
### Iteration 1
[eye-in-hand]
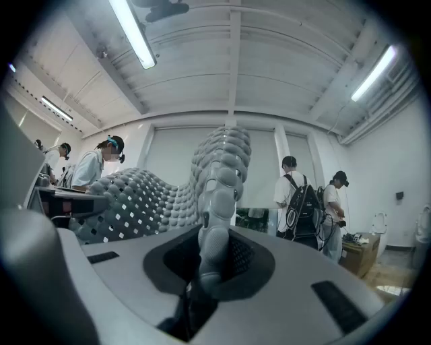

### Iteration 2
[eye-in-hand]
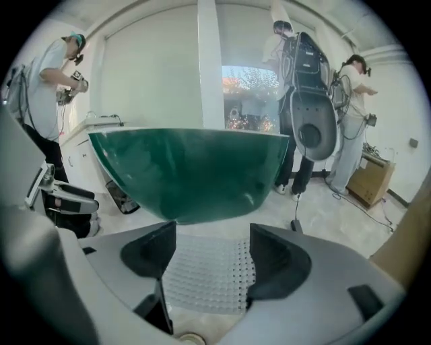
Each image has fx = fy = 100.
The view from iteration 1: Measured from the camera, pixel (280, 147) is 1.64 metres away.
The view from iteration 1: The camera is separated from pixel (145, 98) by 1.54 metres.
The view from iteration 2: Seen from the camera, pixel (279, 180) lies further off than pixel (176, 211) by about 0.31 metres.
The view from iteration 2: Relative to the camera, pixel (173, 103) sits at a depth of 0.93 metres.
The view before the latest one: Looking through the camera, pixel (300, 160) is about 1.66 metres away.
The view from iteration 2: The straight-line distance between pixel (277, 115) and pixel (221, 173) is 1.28 metres.
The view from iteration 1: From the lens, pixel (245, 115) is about 1.73 metres away.
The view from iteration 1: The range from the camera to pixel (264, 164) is 1.66 metres.
